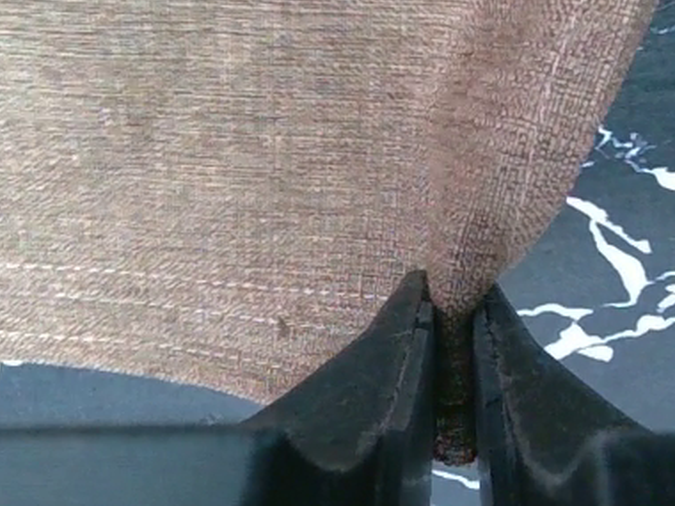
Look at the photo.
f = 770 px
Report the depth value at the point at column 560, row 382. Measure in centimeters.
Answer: 9.0 cm.
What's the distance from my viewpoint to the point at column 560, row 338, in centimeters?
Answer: The camera is 17.1 cm from the point at column 560, row 338.
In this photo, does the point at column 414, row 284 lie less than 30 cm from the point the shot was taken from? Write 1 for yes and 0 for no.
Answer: 1
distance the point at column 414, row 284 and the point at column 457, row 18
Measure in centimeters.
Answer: Roughly 5.0 cm.
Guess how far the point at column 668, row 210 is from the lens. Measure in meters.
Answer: I'd estimate 0.153 m.
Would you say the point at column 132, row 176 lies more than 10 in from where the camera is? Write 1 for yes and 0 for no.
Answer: 0
